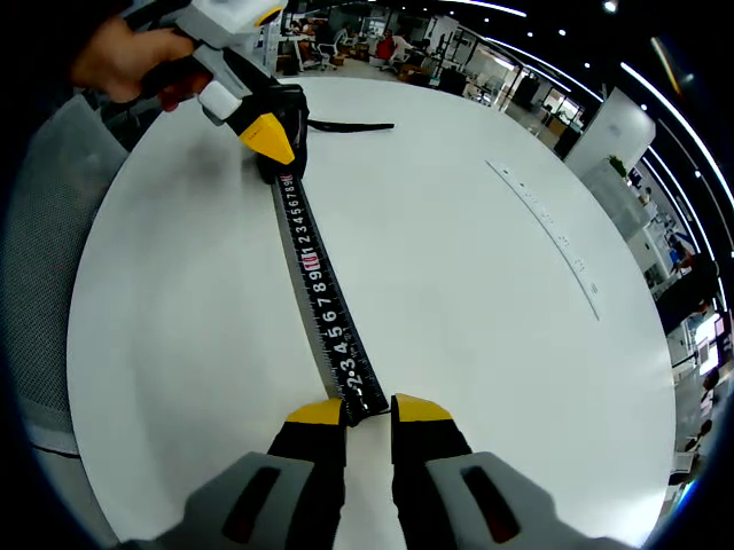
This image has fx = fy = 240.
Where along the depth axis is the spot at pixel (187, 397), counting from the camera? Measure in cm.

10.2 centimetres.

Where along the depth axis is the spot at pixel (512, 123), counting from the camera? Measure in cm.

63.0 centimetres.

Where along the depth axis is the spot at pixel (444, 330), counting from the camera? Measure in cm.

16.1 centimetres.

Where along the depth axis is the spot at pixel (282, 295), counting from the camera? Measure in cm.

14.9 centimetres.

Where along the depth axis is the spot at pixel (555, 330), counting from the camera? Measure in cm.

18.5 centimetres.

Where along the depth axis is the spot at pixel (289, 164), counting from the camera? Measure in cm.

18.7 centimetres.

